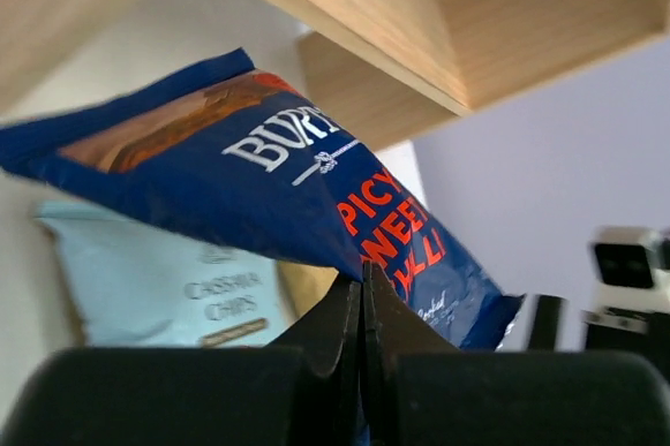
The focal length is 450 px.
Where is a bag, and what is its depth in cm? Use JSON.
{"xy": [150, 286], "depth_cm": 27.7}
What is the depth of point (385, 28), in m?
0.356
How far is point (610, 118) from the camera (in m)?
0.808
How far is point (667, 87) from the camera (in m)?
0.766
